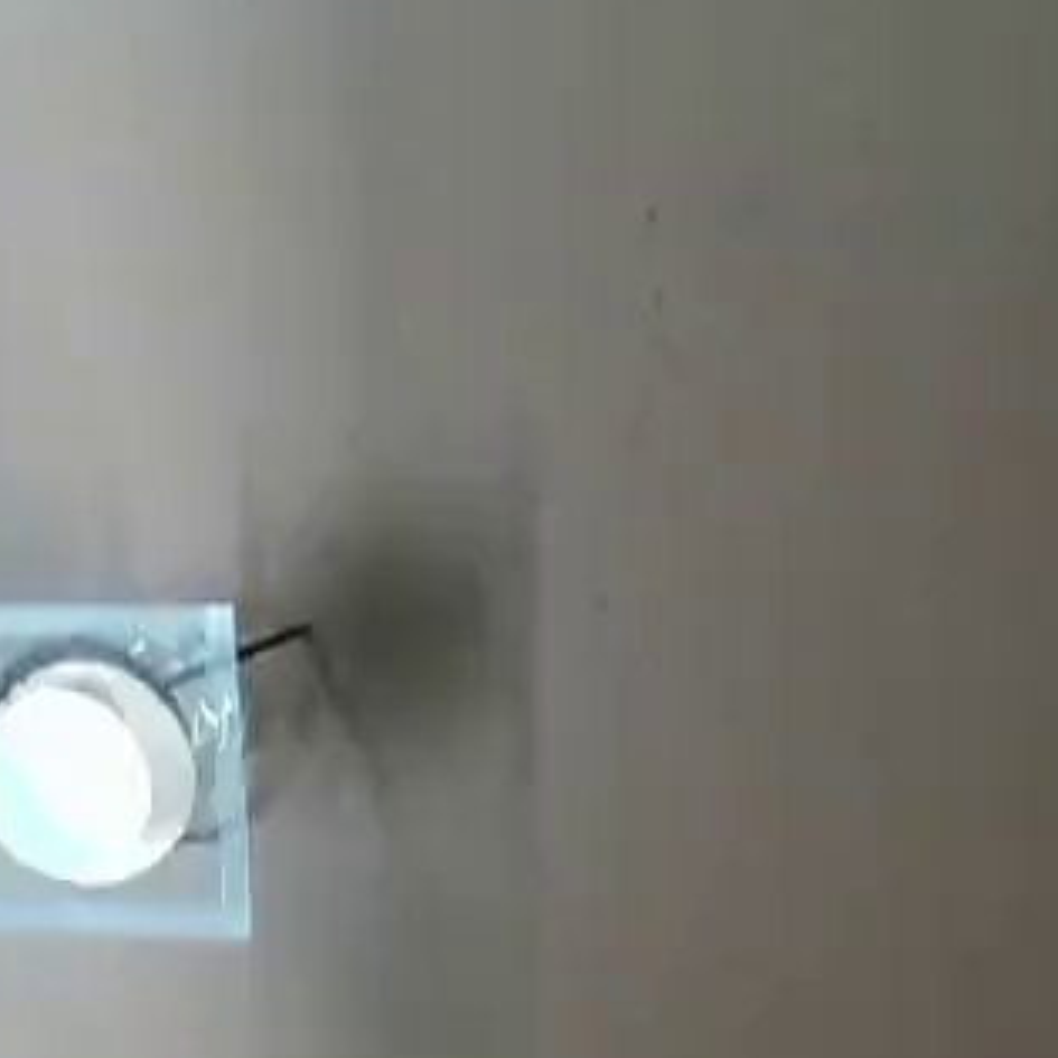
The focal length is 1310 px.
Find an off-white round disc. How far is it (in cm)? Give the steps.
Location: (89, 760)
Opposite edges: (6, 698), (163, 855)
Size in the image = √((163 − 6)² + (855 − 698)²) = 222 px
True size ≈ 7.9 cm
Depth = focal length × true size ÷ size in the image = 1310 × 7.9 ÷ 222 = 46.6 cm
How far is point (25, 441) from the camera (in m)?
0.602
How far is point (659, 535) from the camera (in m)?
0.591
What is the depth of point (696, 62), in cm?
56.5
